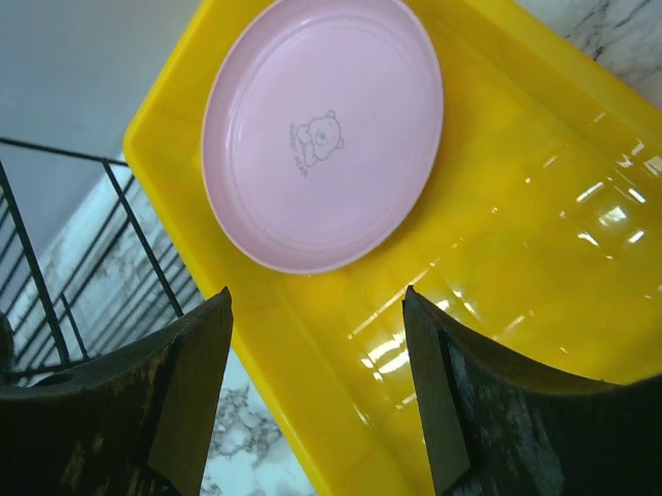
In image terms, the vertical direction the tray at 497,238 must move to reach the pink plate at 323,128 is up.
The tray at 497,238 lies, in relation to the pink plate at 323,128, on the right side of it in the image.
